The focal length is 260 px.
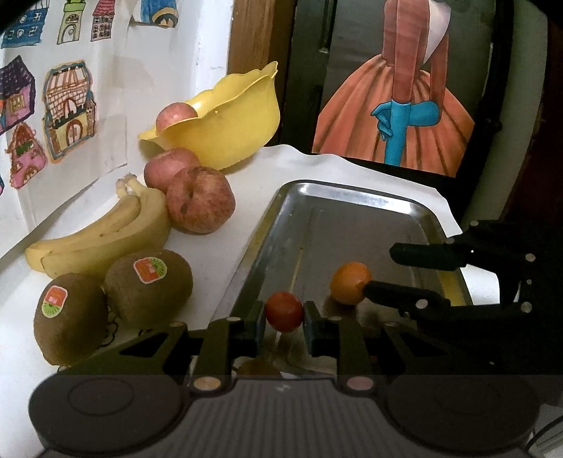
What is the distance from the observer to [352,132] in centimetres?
69.6

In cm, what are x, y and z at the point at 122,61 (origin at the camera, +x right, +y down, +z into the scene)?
(-20.4, -23.3, 22.1)

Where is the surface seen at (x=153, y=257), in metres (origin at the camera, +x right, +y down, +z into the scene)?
(-0.081, 0.008, 0.149)

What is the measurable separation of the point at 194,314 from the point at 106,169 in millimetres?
237

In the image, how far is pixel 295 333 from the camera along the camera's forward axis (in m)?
0.171

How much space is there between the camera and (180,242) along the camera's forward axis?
0.757 feet

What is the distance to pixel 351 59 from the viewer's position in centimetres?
55.4

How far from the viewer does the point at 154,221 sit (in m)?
0.207

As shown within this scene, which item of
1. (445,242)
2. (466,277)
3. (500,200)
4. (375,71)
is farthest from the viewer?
(500,200)

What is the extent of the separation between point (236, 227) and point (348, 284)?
131 millimetres

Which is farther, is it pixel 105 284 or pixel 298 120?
pixel 298 120

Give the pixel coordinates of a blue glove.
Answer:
(393, 116)

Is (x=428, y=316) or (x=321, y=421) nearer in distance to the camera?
(x=321, y=421)

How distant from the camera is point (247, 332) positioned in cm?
11.0

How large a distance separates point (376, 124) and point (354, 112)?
0.080 meters

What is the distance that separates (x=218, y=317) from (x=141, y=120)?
0.319 m

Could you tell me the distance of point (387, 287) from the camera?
15.5 centimetres

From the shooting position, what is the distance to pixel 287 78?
1.914ft
